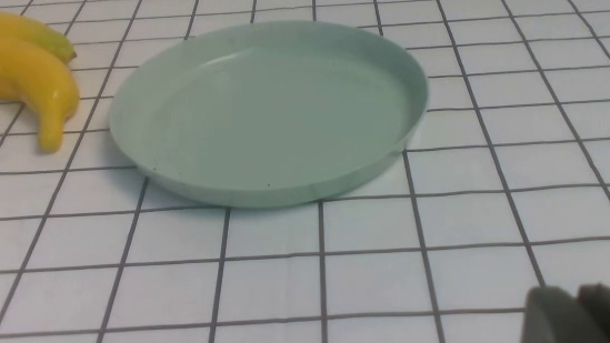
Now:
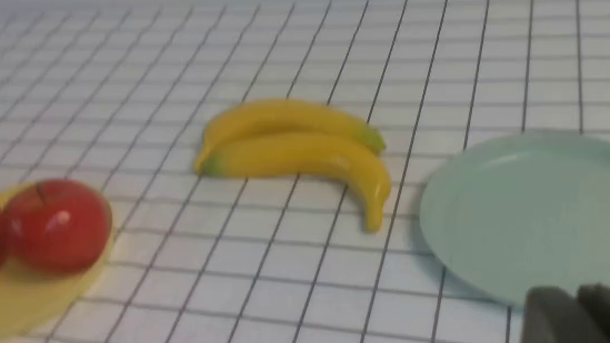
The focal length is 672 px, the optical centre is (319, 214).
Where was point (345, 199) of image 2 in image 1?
[18, 120]
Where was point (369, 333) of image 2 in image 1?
[29, 270]
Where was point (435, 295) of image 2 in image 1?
[130, 212]
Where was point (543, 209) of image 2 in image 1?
[272, 103]
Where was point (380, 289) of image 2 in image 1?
[53, 215]
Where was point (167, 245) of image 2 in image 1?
out of view
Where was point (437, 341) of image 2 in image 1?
[128, 264]
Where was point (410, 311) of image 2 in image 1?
[93, 234]
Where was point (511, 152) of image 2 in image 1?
[235, 52]
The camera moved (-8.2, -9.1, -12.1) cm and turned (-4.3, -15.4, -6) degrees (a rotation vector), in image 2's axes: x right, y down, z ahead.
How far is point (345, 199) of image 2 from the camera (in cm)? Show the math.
Same point in image 1: (18, 120)
Lens distortion: small
Without the rotation = (18, 120) rotated by (4.3, 15.4, 6) degrees = (226, 57)
Shift in y = 57 − 199 = -142 px
Pixels from centre = 57 − 214 = -157 px
Depth = (focal length × move down − pixels from centre × move ahead) / shift = (672 × (-9.1) − (-157) × (-12.1)) / (-142) = (-6115.2 − 1899.7) / (-142) = -8014.9 / (-142) = 56.4 cm
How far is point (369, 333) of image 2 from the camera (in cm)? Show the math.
Same point in image 1: (29, 270)
Lens distortion: small
Without the rotation = (29, 270) rotated by (4.3, 15.4, 6) degrees = (224, 198)
Shift in x = 224 − 369 = -145 px
Pixels from centre = 224 − 319 = -95 px
Depth = (focal length × move right − pixels from centre × move ahead) / shift = (672 × (-8.2) − (-95) × (-12.1)) / (-145) = (-5510.4 − 1149.5) / (-145) = -6659.9 / (-145) = 45.9 cm
